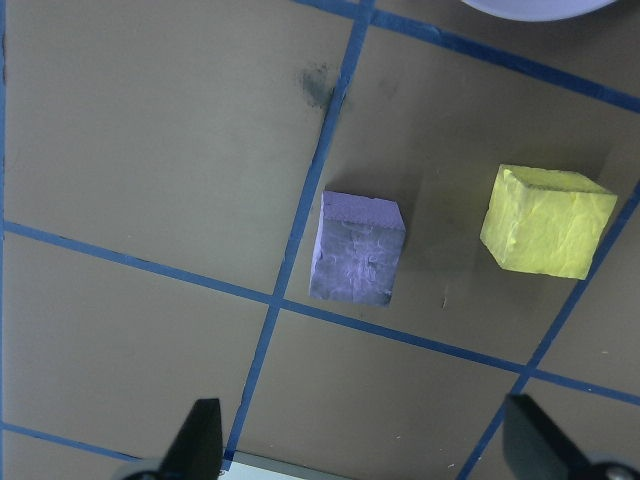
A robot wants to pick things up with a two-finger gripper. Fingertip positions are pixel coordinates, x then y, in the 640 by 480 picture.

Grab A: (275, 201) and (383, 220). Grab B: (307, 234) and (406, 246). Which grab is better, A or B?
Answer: B

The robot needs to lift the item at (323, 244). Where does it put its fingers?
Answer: [[303, 238], [407, 254]]

